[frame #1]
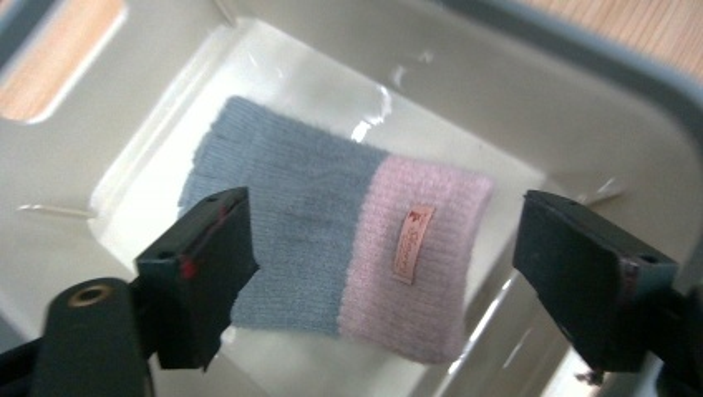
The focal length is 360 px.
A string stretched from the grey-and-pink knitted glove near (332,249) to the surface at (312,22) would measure 5 inches.
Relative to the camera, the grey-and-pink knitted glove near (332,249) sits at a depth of 7 inches.
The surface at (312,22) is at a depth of 8 inches.
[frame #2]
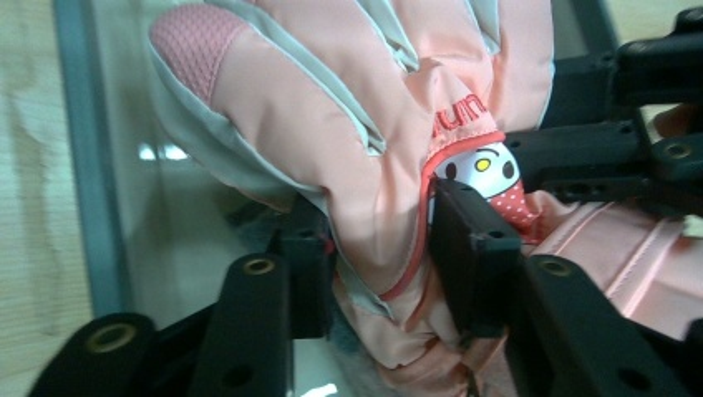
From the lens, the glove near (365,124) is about 4 inches away.
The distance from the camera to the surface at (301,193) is 4 inches.
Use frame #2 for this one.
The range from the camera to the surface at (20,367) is 5 inches.
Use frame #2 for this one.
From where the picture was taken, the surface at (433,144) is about 4 inches away.
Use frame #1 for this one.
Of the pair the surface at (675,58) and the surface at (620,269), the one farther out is the surface at (675,58).
